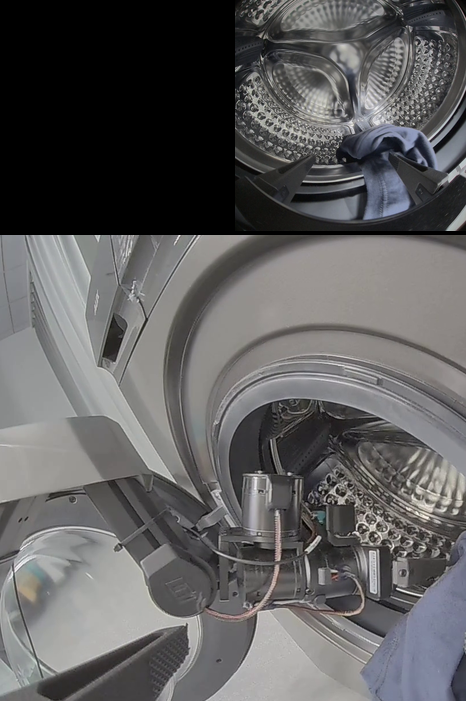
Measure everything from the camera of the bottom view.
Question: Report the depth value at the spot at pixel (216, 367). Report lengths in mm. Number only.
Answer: 233

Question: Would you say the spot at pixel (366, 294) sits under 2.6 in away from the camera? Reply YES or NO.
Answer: NO.

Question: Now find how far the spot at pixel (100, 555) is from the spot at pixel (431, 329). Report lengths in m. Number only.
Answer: 0.410

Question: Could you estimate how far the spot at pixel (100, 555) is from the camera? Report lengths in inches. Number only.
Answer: 14.8

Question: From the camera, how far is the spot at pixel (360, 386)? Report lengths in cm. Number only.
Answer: 13.4

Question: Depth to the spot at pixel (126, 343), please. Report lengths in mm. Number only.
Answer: 317

